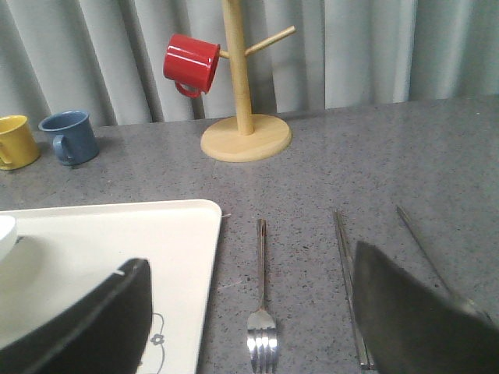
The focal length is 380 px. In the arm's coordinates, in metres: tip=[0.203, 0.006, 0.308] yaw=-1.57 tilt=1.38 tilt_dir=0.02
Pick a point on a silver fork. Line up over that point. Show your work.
Silver fork: at (262, 333)
Going straight down, the gripper lands: below the picture
Offset right in the picture ≈ -0.020 m
Offset up in the picture ≈ 0.126 m
Picture right, in the arm's axes = (cos(yaw), sin(yaw)) = (cos(-1.57), sin(-1.57)) = (0.001, -1.000)
Picture up, in the arm's axes = (-sin(yaw), cos(yaw)) = (1.000, 0.001)
Move = offset right · picture right + offset up · picture up = -0.020 · (0.001, -1.000) + 0.126 · (1.000, 0.001) = (0.126, 0.020) m
New position = tip + move = (0.203, 0.006) + (0.126, 0.020) = (0.329, 0.026) m
Length of the move = √(0.126² + 0.020²) = 0.128 m
Lined up before the move (within 0.02 m)? 0.128 ≥ 0.02, so no
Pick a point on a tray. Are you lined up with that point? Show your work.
Tray: at (72, 247)
Going straight down, the gripper lands: below the picture
Offset right in the picture ≈ -0.234 m
Offset up in the picture ≈ 0.253 m
Picture right, in the arm's axes = (cos(yaw), sin(yaw)) = (cos(-1.57), sin(-1.57)) = (0.001, -1.000)
Picture up, in the arm's axes = (-sin(yaw), cos(yaw)) = (1.000, 0.001)
Move = offset right · picture right + offset up · picture up = -0.234 · (0.001, -1.000) + 0.253 · (1.000, 0.001) = (0.253, 0.234) m
New position = tip + move = (0.203, 0.006) + (0.253, 0.234) = (0.456, 0.240) m
Length of the move = √(0.253² + 0.234²) = 0.345 m
Lined up (within 0.02 m)? 0.345 ≥ 0.02, so no
